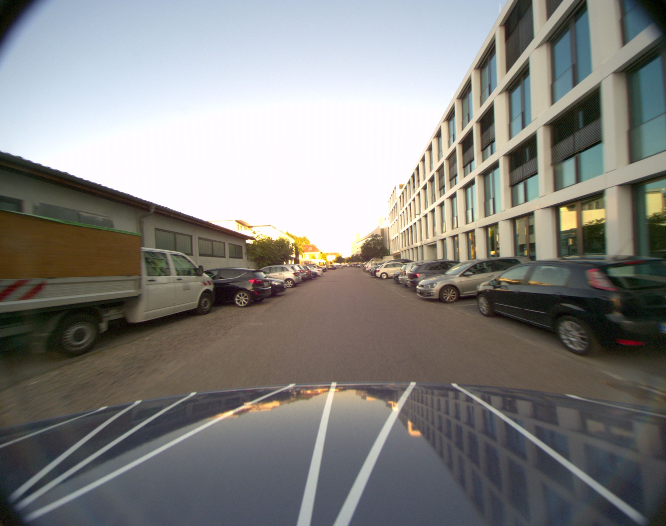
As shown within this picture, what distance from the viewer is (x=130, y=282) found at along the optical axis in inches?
183

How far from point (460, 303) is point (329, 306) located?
194 inches

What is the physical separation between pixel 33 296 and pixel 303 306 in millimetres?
6691

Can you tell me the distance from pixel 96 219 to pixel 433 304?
1144 cm

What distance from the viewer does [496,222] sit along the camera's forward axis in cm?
1326

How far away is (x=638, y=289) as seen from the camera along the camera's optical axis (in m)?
3.31

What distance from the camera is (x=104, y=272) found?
4.17m

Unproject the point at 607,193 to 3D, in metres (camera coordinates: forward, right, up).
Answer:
(7.28, 8.51, 2.26)

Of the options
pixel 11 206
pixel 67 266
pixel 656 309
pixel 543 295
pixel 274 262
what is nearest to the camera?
pixel 656 309

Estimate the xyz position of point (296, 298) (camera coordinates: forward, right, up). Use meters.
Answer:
(11.34, -1.84, -1.58)

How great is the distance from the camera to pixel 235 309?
29.2ft

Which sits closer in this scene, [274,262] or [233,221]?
[274,262]

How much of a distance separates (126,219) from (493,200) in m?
17.9

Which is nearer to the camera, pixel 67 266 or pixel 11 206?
pixel 67 266

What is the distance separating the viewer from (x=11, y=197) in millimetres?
5217

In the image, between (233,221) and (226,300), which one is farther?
(233,221)

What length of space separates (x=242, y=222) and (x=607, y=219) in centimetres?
4932

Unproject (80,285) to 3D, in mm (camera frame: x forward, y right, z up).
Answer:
(3778, -4107, -329)

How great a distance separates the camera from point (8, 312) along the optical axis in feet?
9.70

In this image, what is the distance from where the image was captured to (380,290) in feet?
45.5

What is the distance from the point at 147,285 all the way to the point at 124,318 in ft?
2.48

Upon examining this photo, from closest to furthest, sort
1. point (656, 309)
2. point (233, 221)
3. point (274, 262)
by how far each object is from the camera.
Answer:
point (656, 309) → point (274, 262) → point (233, 221)

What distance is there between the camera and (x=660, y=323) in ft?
9.98
